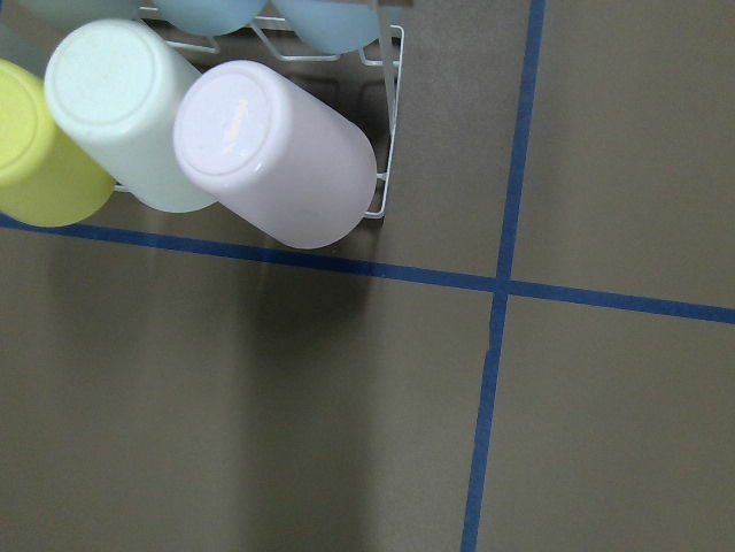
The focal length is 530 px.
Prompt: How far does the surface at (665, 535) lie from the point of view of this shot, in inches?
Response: approx. 13.7 inches

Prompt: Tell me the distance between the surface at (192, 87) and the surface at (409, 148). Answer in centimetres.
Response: approx. 18.0 centimetres

